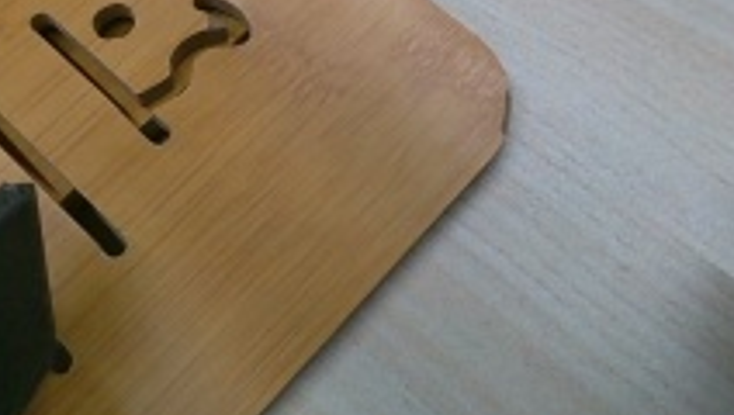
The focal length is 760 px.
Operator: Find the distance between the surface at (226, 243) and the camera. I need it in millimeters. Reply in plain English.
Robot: Looking through the camera, the surface at (226, 243) is about 102 millimeters away.
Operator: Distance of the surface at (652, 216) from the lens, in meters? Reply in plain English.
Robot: The range from the camera to the surface at (652, 216) is 0.108 meters.
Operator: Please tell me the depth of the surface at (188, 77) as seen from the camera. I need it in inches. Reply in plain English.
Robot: Seen from the camera, the surface at (188, 77) lies at a depth of 4.3 inches.
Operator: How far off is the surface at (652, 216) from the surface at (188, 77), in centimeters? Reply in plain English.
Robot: Going straight from the surface at (188, 77) to the surface at (652, 216) covers 7.0 centimeters.
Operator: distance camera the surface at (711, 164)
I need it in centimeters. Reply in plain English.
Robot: The camera is separated from the surface at (711, 164) by 11.1 centimeters.
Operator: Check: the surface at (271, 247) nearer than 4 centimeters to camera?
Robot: no
